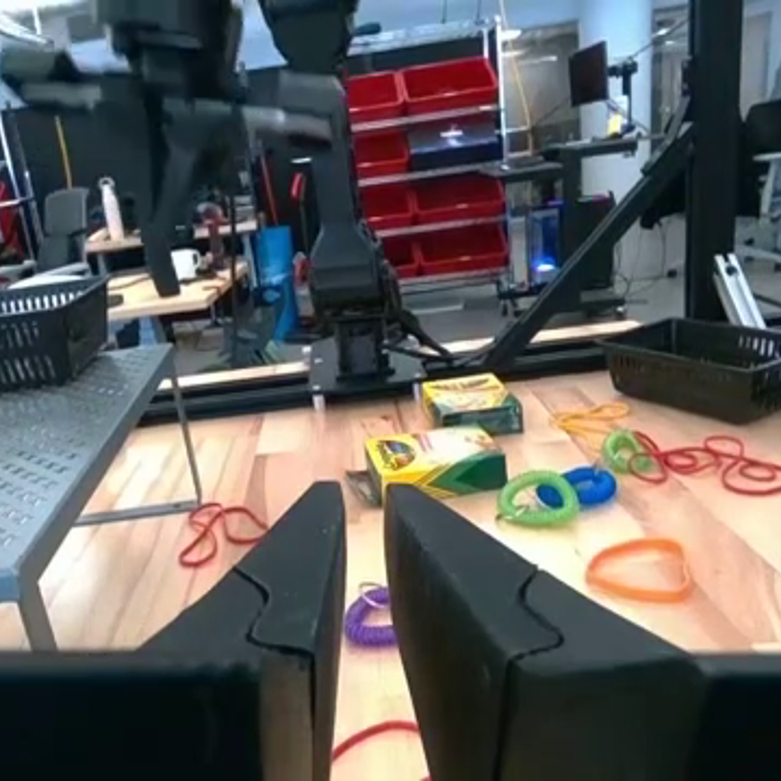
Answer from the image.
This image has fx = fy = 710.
**Euclidean distance, fingertips → the purple coil?
[1] 30.4 cm [2] 7.8 cm [3] 15.4 cm**
1

